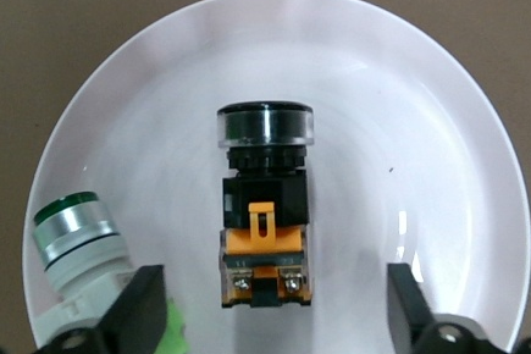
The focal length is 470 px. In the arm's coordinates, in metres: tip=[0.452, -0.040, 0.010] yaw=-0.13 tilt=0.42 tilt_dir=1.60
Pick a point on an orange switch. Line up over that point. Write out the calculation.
Orange switch: at (265, 206)
Where the gripper would land: (274, 282)
Offset right in the image ≈ 0.000 m
Offset up in the image ≈ 0.025 m
Image right, in the arm's axes = (cos(yaw), sin(yaw)) = (cos(-0.13), sin(-0.13)) = (0.992, -0.130)
Image up, in the arm's axes = (-sin(yaw), cos(yaw)) = (0.130, 0.992)
Move = offset right × image right + offset up × image up = 0.000 × (0.992, -0.130) + 0.025 × (0.130, 0.992) = (0.003, 0.025) m
New position = tip + move = (0.452, -0.040) + (0.003, 0.025) = (0.455, -0.015) m
Distance to move = √(0.003² + 0.025²) = 0.025 m
Lined up to begin with (within 0.02 m)? 0.025 ≥ 0.02, so no
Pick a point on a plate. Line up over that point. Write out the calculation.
Plate: at (425, 133)
Where the gripper would land: (274, 282)
Offset right in the image ≈ 0.059 m
Offset up in the image ≈ 0.055 m
Image right, in the arm's axes = (cos(yaw), sin(yaw)) = (cos(-0.13), sin(-0.13)) = (0.992, -0.130)
Image up, in the arm's axes = (-sin(yaw), cos(yaw)) = (0.130, 0.992)
Move = offset right × image right + offset up × image up = 0.059 × (0.992, -0.130) + 0.055 × (0.130, 0.992) = (0.066, 0.047) m
New position = tip + move = (0.452, -0.040) + (0.066, 0.047) = (0.518, 0.007) m
Distance to move = √(0.066² + 0.047²) = 0.081 m
Lined up to begin with (within 0.02 m)? 0.081 ≥ 0.02, so no
